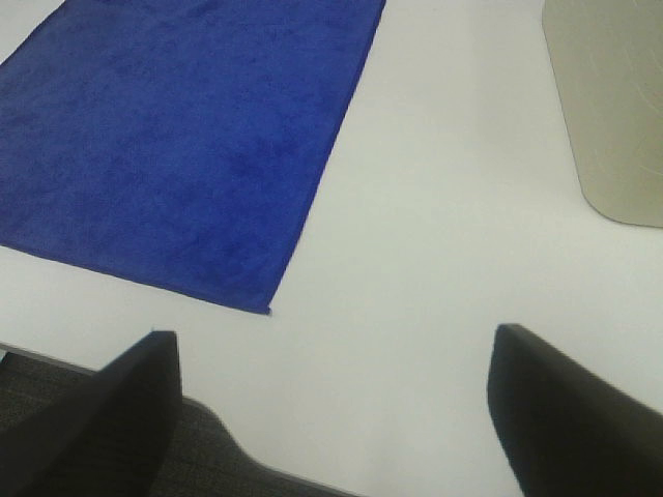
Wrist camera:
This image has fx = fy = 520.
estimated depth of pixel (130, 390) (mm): 93
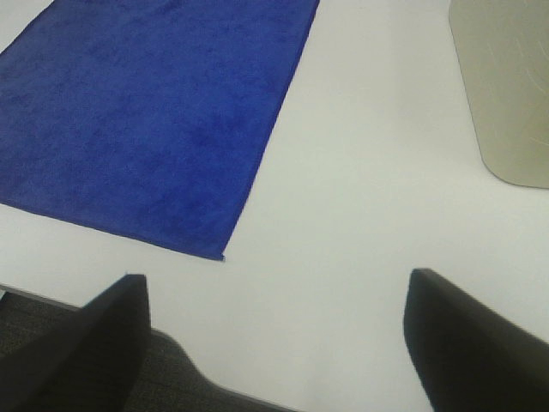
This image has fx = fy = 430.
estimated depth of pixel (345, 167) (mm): 437
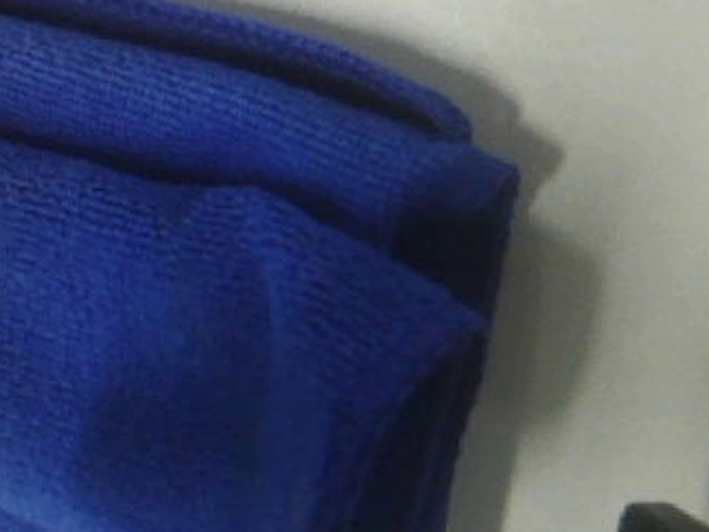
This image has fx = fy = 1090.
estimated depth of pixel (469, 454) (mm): 162
